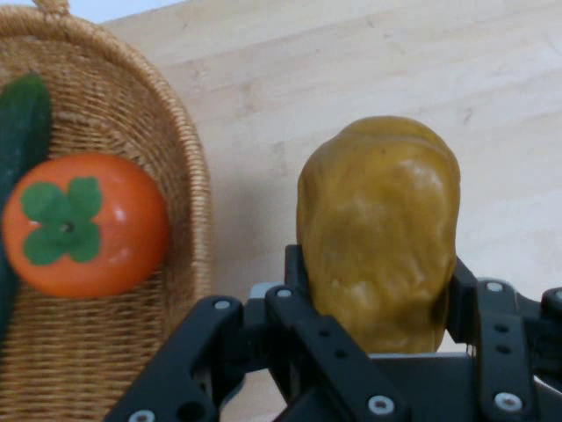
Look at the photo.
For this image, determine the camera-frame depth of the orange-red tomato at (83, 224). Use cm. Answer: 28.2 cm.
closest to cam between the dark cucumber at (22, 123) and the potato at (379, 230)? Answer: The potato.
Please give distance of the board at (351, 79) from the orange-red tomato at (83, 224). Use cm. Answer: 19.9 cm.
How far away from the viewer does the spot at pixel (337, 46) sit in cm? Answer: 37.1 cm.
